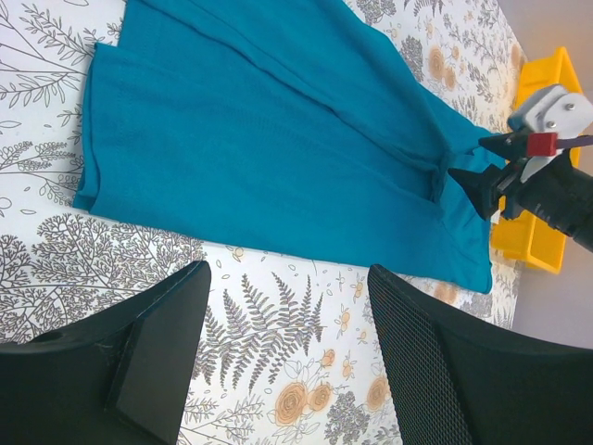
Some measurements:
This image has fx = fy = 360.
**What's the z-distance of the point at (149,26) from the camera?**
21.7 centimeters

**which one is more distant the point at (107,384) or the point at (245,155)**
The point at (245,155)

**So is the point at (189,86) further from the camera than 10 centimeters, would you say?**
Yes

